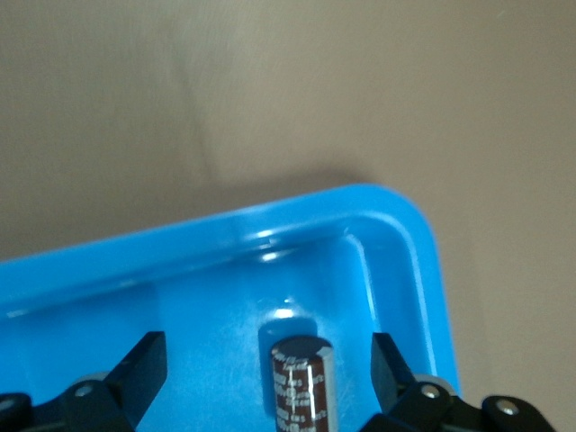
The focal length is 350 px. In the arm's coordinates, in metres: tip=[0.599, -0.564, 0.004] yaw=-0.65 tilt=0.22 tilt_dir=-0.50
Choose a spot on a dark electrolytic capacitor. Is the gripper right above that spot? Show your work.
Dark electrolytic capacitor: pixel (302, 382)
Spot straight below the gripper: (269, 351)
Gap right in the picture ≈ 0.012 m
Gap up in the picture ≈ -0.007 m
Picture right, in the arm's axes = (cos(yaw), sin(yaw)) = (cos(-0.65), sin(-0.65)) = (0.796, -0.605)
Picture up, in the arm's axes = (-sin(yaw), cos(yaw)) = (0.605, 0.796)
Move = gap right * picture right + gap up * picture up = 0.012 * (0.796, -0.605) + (-0.007) * (0.605, 0.796) = (0.005, -0.013) m
Target = tip + move = (0.599, -0.564) + (0.005, -0.013) = (0.604, -0.577) m
Length of the move = sqrt(0.005^2 + (-0.013)^2) = 0.014 m
Lined up (within 0.02 m)? 0.014 < 0.02, so yes
